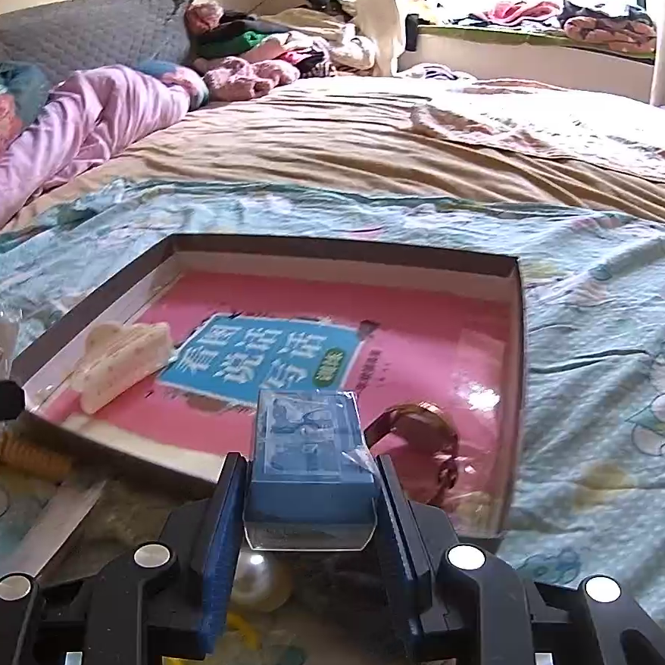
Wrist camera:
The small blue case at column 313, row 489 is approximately 3 centimeters in width.
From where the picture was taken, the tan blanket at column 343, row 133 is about 81 centimeters away.
